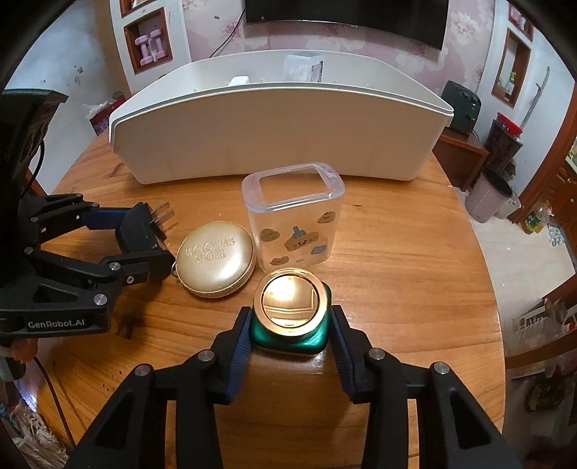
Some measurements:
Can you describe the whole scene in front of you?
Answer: I'm looking at a table in a room, with black gripper fingers around a green item with a shiny gold top. Behind it are a round gold case, a clear container with small printed pictures and a long pale bin, and another black gripper is on the left. In the background there are a dark screen, a floral wall and some niches holding small items.
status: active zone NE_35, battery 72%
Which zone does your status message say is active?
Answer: The active zone is NE_35.
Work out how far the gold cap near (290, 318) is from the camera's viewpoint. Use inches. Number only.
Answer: 3.3
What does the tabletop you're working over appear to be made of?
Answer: Wood, or a wood-look finish
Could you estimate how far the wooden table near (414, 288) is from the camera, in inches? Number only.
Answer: 5.2
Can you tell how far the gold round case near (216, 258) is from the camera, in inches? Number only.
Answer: 4.9
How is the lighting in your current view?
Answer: The scene is well lit, with bright reflections on the glossy tabletop and the gold surfaces.
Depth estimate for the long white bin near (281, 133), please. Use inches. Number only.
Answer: 5.7
